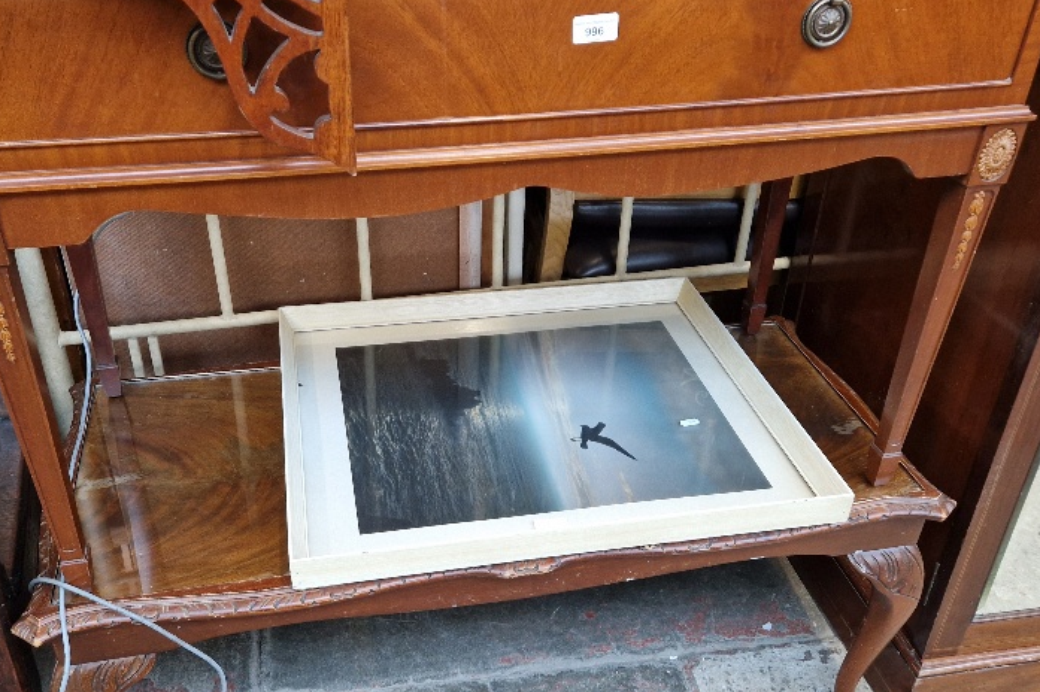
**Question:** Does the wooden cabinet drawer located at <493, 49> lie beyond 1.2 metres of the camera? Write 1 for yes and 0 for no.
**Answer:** 0

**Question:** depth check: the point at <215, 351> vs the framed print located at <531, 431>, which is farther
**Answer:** The point at <215, 351>

